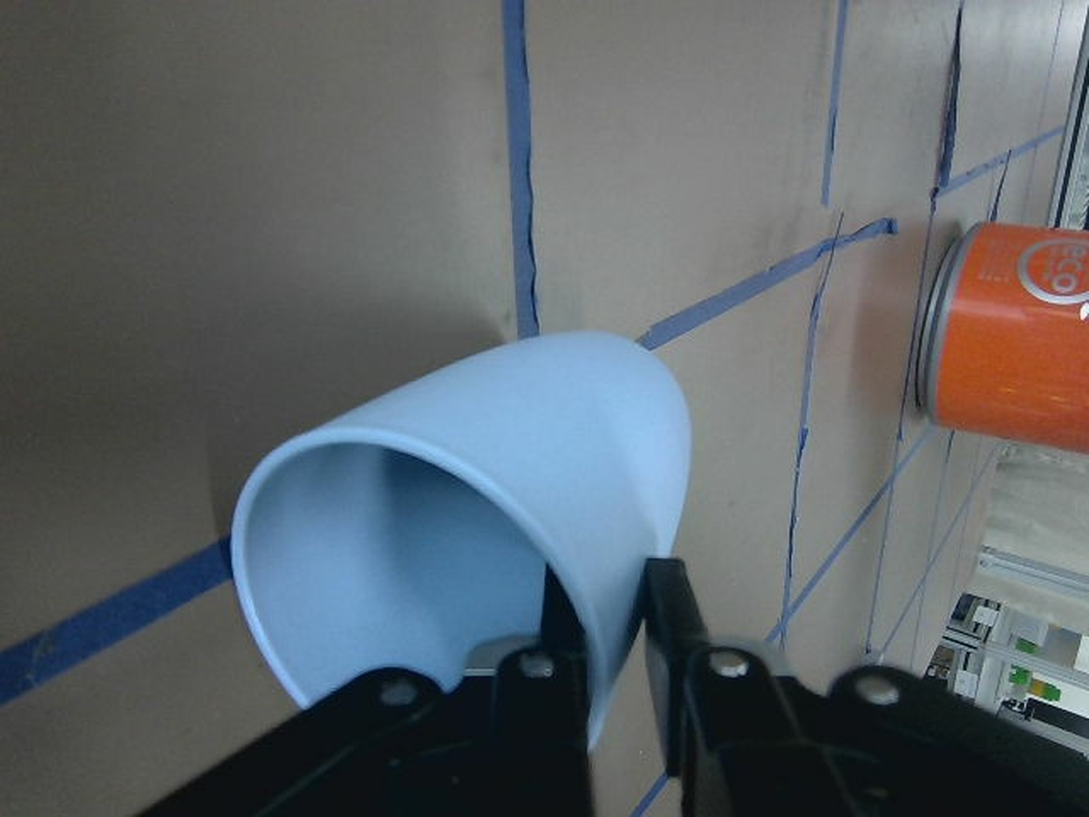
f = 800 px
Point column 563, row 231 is 0.000 meters above the work surface.
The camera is 0.147 meters above the work surface.
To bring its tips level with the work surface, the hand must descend 0.075 meters.
